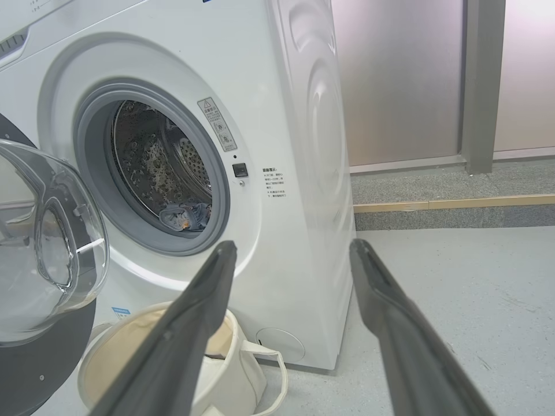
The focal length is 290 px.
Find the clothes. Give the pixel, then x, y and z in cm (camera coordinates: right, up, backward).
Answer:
(185,215), at (-21.5, -1.8, -68.2)

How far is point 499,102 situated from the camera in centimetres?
107.9

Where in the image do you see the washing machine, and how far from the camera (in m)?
(295, 173), 0.423 m

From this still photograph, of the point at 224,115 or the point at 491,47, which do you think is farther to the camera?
the point at 491,47

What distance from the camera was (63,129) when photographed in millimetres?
566

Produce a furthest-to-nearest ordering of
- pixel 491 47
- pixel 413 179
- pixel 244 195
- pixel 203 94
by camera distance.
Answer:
pixel 413 179
pixel 491 47
pixel 244 195
pixel 203 94

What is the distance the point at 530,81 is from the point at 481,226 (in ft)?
2.01

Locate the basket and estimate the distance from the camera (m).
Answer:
(239, 370), 0.498 m

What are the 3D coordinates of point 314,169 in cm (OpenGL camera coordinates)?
(6.6, 6.9, -50.5)

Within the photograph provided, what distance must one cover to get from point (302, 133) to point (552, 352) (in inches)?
27.02

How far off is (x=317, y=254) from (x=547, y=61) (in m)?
1.23

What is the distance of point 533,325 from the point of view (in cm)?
60.7

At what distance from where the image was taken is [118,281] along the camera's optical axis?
0.71 metres

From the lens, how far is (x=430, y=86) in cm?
117.1

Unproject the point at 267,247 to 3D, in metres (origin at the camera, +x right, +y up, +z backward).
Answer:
(-0.016, -0.068, -0.498)

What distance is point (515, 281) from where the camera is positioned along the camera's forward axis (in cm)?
73.2

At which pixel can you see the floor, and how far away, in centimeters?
(531,301), 66.5 centimeters

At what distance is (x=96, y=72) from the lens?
1.574ft

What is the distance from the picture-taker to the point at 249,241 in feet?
1.75

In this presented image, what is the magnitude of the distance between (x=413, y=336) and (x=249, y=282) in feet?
1.66

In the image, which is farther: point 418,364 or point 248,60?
point 248,60
